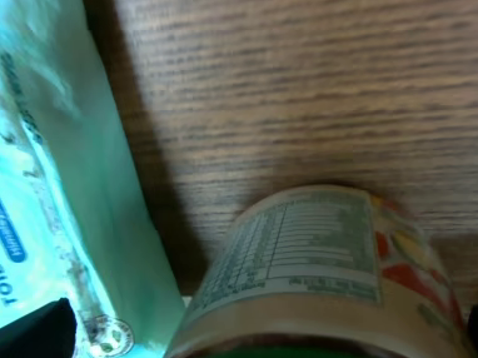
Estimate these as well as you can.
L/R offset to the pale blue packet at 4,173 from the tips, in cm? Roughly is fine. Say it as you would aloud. Six centimetres left.
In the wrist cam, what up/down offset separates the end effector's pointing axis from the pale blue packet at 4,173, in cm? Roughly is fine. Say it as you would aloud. Three centimetres up.
